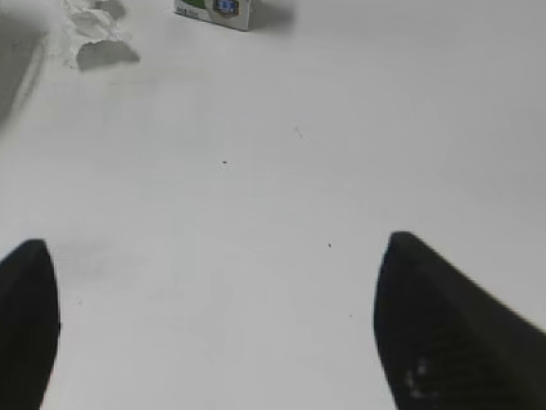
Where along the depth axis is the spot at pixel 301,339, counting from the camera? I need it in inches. 13.7 inches
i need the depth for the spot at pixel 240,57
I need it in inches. 18.5 inches
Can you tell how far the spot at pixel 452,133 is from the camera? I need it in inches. 17.5 inches
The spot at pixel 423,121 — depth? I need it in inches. 17.6 inches
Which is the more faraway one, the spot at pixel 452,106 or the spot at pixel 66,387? The spot at pixel 452,106
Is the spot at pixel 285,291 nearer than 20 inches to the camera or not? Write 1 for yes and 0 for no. 1
